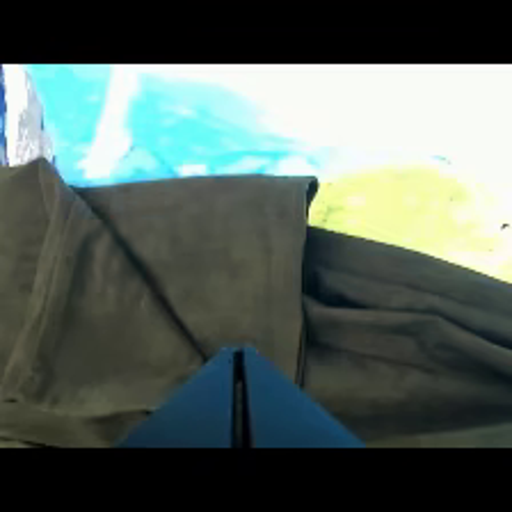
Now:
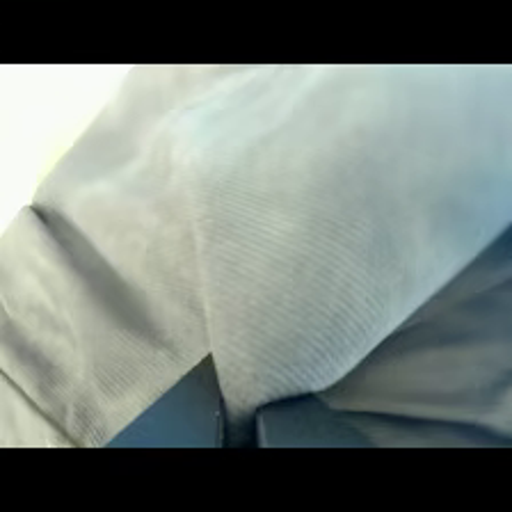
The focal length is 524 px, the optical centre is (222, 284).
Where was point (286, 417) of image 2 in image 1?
on the gripper
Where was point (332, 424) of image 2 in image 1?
on the gripper
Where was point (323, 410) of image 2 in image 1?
on the gripper
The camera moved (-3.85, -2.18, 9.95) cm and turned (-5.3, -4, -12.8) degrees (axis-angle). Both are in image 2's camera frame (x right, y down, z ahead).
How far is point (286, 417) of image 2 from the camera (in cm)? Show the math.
Match in image 1: it moves with the camera, so can't triangulate
Depth ≈ 13.4 cm
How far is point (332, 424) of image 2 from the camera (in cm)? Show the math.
Match in image 1: it moves with the camera, so can't triangulate
Depth ≈ 12.9 cm
